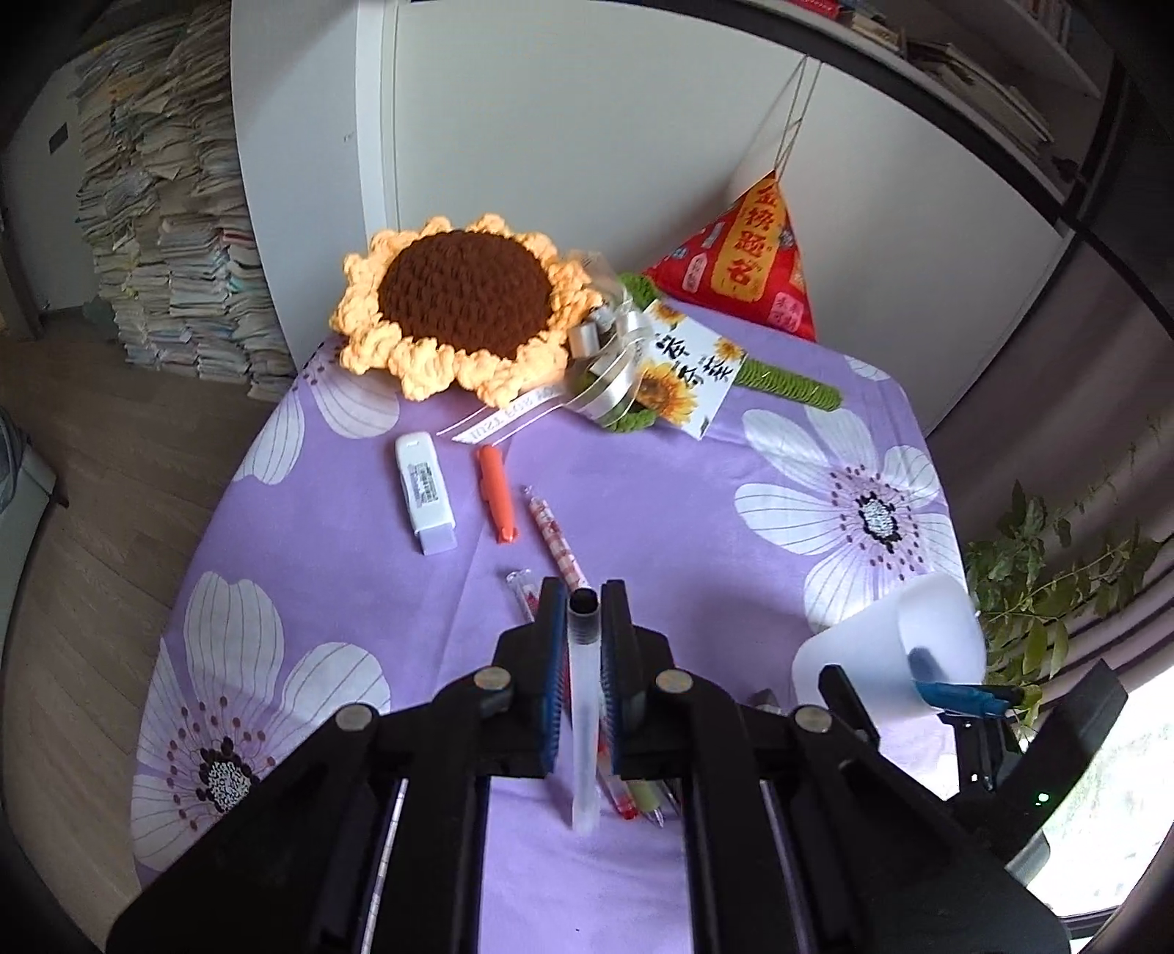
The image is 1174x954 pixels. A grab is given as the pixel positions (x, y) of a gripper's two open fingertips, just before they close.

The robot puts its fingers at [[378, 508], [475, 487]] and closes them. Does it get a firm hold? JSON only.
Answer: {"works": true}

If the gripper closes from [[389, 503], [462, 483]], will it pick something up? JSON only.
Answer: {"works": true}

